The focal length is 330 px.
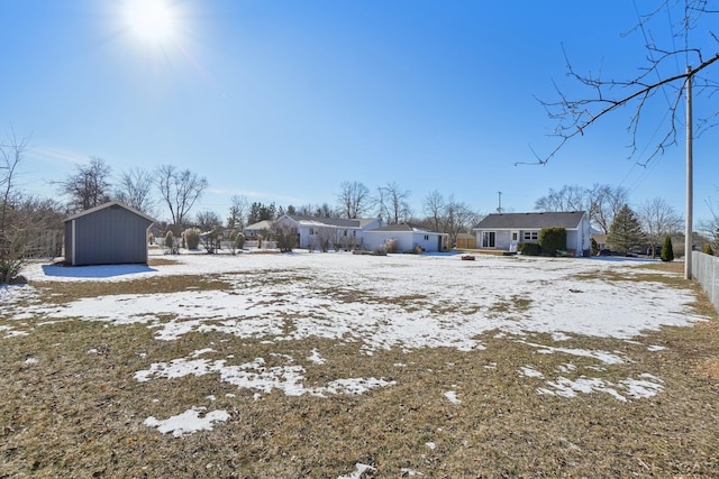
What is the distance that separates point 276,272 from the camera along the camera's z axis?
14695mm

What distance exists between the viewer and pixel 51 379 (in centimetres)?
371

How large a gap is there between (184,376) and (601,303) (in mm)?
9567

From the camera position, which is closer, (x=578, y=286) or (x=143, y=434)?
(x=143, y=434)

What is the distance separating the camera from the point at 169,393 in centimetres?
346

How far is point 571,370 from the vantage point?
430 centimetres

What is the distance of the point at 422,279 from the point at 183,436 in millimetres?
10962

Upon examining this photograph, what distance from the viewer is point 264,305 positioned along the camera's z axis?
7.72 meters

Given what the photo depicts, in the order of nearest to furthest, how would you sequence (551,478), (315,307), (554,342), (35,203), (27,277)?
(551,478), (554,342), (315,307), (27,277), (35,203)

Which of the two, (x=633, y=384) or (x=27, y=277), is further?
(x=27, y=277)

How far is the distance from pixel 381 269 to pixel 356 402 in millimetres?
13345

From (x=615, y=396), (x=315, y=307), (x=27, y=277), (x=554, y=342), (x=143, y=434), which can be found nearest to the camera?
(x=143, y=434)

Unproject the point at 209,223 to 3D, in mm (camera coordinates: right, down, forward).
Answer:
(-21992, -2306, 49000)

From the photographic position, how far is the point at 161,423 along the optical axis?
288 centimetres

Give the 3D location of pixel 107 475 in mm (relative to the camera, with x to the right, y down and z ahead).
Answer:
(-1685, 1576, 2232)

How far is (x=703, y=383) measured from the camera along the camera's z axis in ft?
12.9

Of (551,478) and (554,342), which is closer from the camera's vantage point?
(551,478)

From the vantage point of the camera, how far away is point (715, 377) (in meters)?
4.09

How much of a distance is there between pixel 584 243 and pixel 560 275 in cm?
2121

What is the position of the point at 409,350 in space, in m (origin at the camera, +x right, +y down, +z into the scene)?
(0.75, 1.67, 5.01)

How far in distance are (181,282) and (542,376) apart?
10826 millimetres

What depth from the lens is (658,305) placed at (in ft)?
27.7

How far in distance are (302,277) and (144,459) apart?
10534 mm
